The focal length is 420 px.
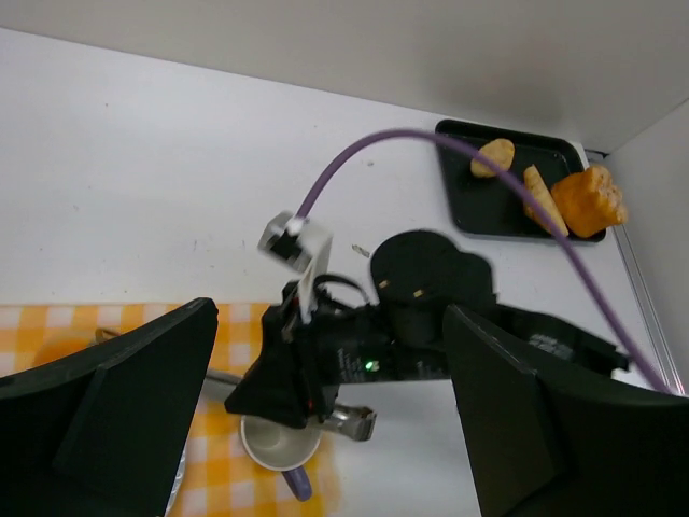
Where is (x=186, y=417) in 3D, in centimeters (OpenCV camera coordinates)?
(-4.7, 4.6, 12.5)

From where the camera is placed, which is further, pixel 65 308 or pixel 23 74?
pixel 23 74

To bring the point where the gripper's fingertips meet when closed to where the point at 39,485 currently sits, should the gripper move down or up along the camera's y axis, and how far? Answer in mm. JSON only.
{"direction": "down", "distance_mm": 19}

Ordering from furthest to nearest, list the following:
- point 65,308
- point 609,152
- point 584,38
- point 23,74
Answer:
point 609,152
point 584,38
point 23,74
point 65,308

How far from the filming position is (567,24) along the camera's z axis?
2.131 feet

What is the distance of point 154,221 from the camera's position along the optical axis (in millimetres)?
560

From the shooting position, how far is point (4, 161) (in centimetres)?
52.9

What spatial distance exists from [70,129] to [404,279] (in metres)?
0.556

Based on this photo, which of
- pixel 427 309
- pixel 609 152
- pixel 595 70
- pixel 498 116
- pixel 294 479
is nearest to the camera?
pixel 427 309

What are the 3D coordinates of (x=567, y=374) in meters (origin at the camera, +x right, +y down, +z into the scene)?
(0.045, 0.023, 0.085)

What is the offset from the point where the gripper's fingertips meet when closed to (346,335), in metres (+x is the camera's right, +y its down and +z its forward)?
(0.007, 0.036, 0.155)

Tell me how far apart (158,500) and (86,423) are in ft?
0.143

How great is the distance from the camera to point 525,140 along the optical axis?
86.2 cm

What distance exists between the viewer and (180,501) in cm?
44.0

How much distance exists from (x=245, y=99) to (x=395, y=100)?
10.80 inches

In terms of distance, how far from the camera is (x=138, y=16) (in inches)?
23.42

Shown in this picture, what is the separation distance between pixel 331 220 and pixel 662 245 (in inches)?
27.21

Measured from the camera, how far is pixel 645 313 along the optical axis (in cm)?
80.2

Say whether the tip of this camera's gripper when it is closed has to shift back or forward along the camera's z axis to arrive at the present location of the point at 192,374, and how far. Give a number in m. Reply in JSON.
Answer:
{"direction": "back", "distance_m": 0.022}

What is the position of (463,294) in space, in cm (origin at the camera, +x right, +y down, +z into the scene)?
(6.7, 1.8, 23.9)

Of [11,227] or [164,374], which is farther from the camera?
[11,227]

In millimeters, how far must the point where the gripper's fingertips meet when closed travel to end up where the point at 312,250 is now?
156

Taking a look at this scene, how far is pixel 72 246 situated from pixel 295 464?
0.375m

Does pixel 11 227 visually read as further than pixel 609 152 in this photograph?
No

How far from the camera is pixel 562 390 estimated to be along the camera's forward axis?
2.89 inches

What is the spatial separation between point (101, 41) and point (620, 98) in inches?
36.14

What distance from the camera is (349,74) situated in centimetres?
71.8
